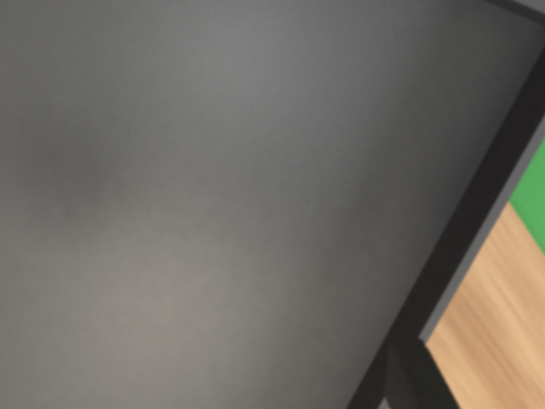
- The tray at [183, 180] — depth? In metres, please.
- 0.192 metres.
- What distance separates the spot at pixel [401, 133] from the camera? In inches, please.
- Around 7.4 inches.
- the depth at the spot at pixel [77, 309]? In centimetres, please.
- Its depth is about 20.7 centimetres.
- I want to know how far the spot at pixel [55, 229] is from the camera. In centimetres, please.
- Its depth is about 19.7 centimetres.
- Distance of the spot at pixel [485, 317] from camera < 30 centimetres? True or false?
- True.
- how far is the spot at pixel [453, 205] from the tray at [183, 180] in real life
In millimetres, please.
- 88 millimetres or so.
